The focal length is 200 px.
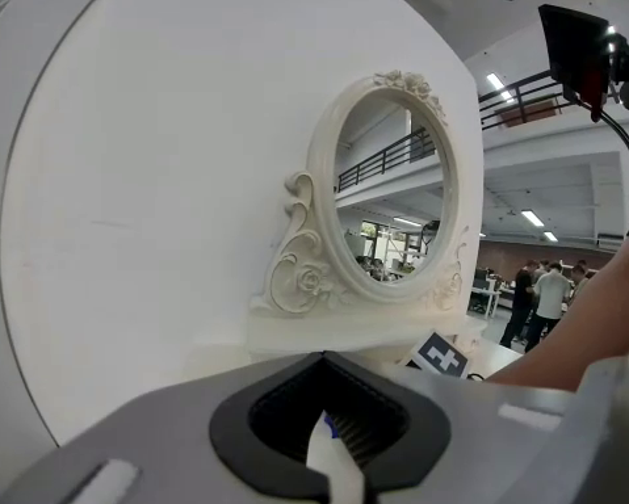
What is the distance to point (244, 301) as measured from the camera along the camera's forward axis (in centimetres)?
43.7

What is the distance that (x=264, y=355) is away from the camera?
298 mm

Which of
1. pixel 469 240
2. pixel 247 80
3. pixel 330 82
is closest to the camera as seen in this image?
pixel 247 80

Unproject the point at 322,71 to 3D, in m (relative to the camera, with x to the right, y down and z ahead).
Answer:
(0.017, -0.487, 0.427)

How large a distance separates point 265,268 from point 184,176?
10.70 inches

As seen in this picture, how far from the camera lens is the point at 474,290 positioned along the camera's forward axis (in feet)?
13.627

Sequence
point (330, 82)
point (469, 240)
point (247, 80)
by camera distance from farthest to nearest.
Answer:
point (469, 240) → point (330, 82) → point (247, 80)

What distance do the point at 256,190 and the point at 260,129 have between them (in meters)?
0.147

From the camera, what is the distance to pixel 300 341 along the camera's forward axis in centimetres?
34.5

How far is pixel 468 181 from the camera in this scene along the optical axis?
0.629m

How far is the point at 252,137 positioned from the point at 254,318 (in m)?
0.404

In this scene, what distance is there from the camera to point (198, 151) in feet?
1.229

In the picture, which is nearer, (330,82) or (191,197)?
(191,197)

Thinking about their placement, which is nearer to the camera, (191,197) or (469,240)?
(191,197)

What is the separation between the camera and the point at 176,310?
0.389 metres

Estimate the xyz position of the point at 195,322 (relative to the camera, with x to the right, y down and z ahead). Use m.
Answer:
(-0.274, 0.159, 0.403)

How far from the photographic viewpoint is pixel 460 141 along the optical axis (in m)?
0.598

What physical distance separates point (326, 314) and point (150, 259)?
42.0cm

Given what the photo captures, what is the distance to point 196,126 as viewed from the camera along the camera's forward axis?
0.364 metres

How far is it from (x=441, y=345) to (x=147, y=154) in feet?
2.027

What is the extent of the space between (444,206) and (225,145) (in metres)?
0.696

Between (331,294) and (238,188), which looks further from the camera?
(331,294)

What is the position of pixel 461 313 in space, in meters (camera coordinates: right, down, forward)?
(0.616, 0.256, 0.695)
